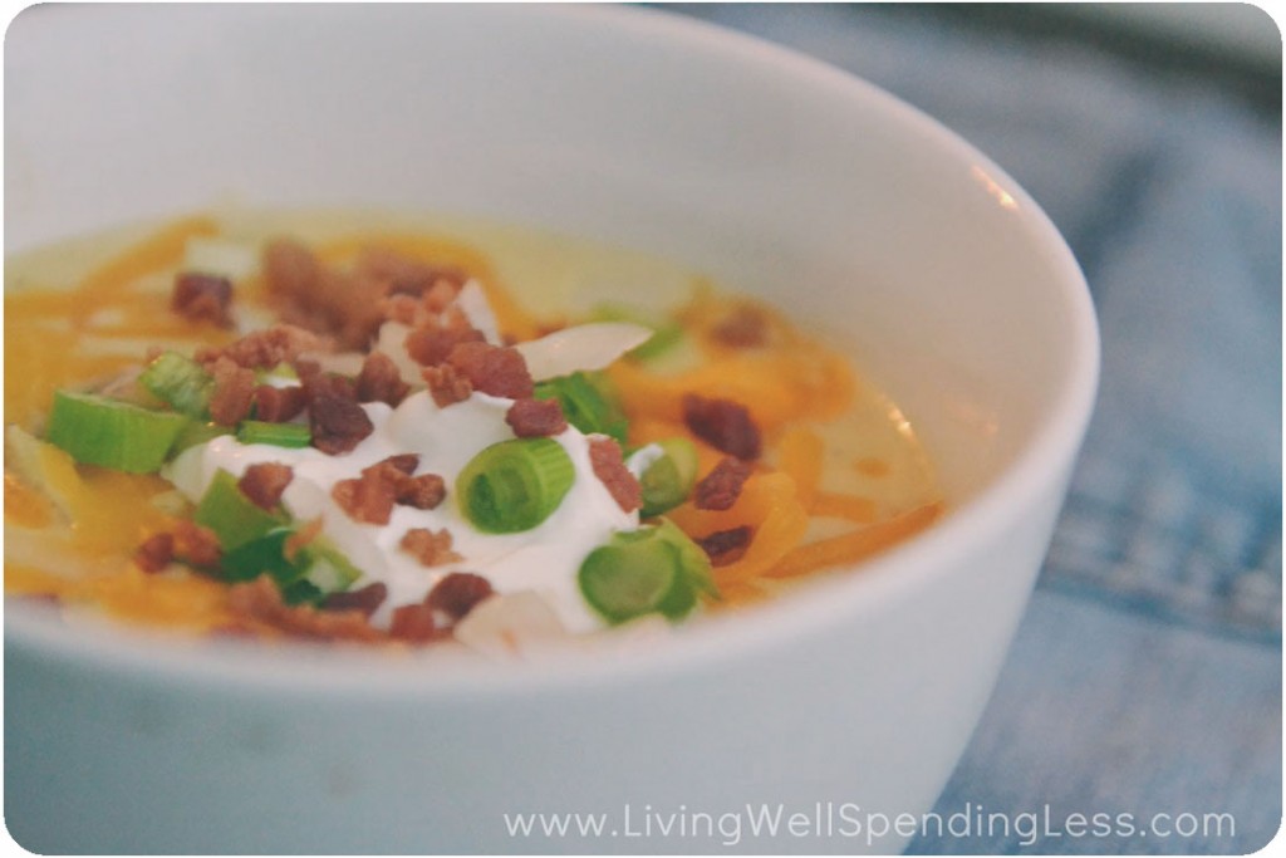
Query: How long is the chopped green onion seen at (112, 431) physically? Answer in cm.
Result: 1.4 centimetres
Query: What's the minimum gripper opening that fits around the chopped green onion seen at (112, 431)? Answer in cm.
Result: 0.7 centimetres
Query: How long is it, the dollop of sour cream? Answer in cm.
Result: 4.8 centimetres
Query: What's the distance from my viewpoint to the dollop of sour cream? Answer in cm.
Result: 25.8 centimetres
